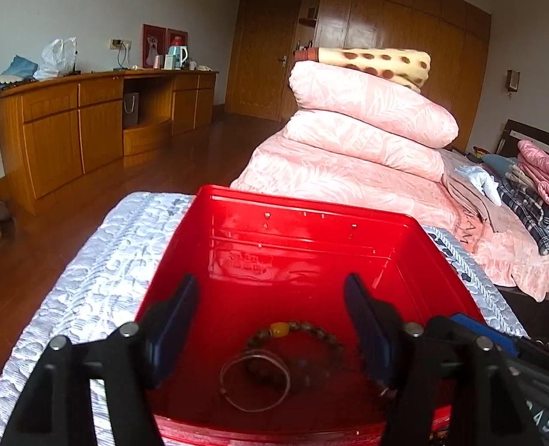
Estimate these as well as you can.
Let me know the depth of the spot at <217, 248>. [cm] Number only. 28.8
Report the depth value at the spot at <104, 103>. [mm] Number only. 1236
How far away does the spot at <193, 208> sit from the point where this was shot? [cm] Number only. 22.8
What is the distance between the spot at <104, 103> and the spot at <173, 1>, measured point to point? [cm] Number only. 165.3
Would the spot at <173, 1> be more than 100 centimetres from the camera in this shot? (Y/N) Y
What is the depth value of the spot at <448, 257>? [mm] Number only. 345
